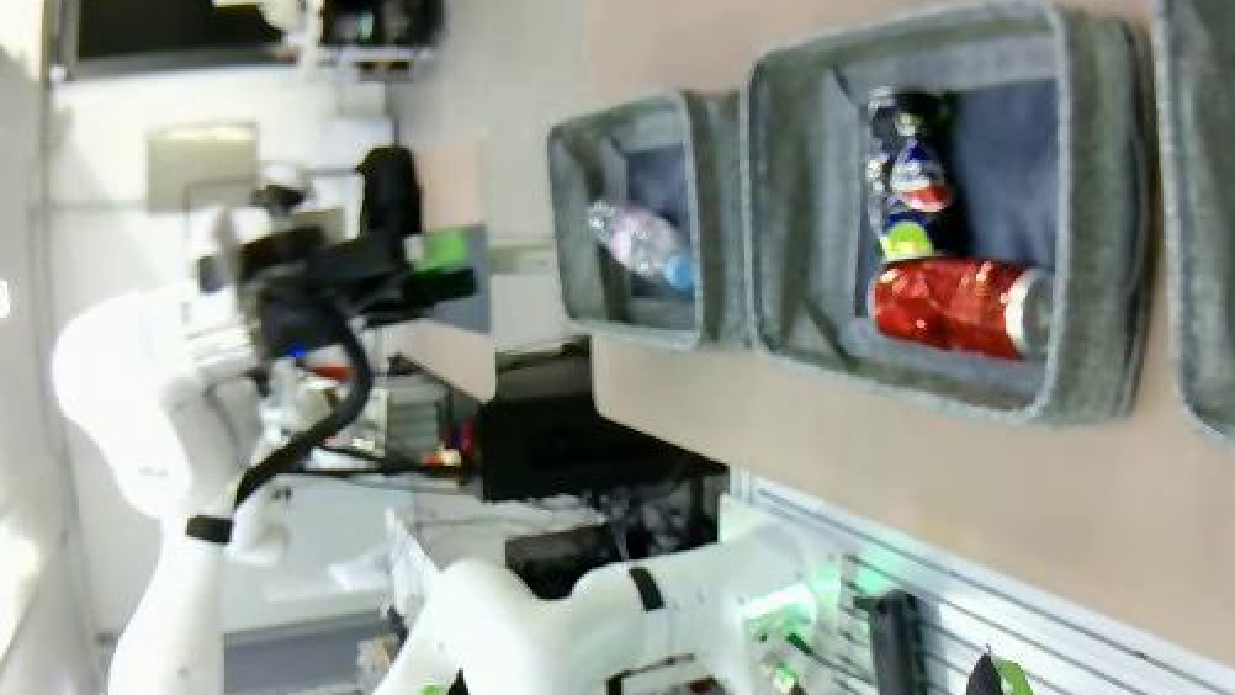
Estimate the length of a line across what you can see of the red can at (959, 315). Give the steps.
True size ≈ 5.3 cm
Opposite edges: (954, 348), (969, 260)
Apparent size = √((969 − 954)² + (348 − 260)²) = 89 px
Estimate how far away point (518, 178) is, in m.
3.850
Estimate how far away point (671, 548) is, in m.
2.784
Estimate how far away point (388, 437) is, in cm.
223.0
